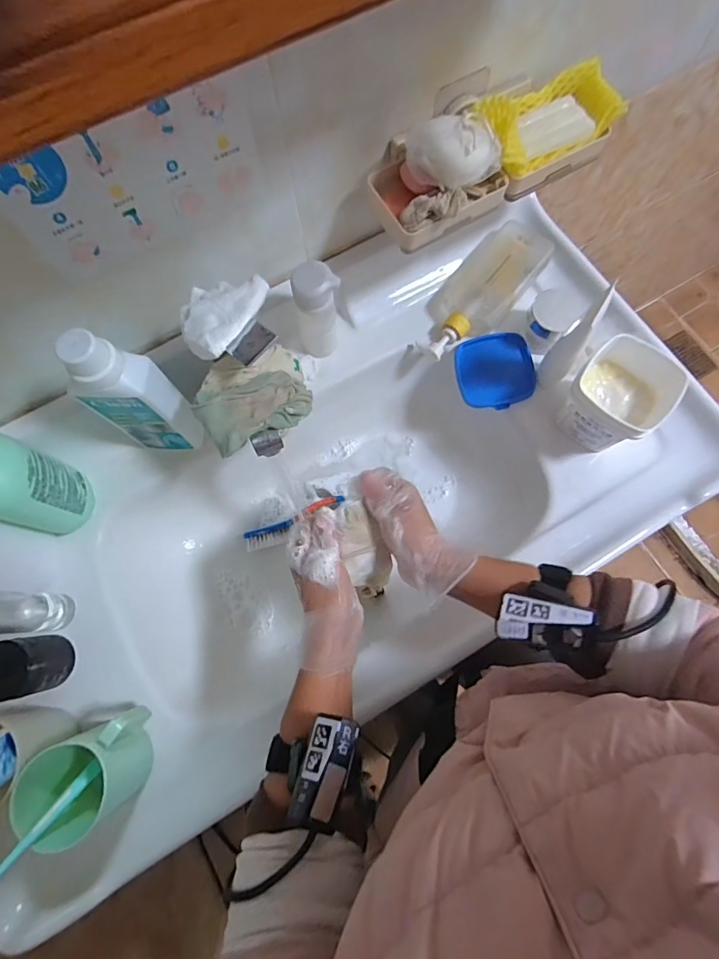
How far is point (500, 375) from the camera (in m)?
0.576
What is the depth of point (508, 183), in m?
0.423
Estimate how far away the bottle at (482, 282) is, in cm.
58.8
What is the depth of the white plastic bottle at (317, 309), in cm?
53.4
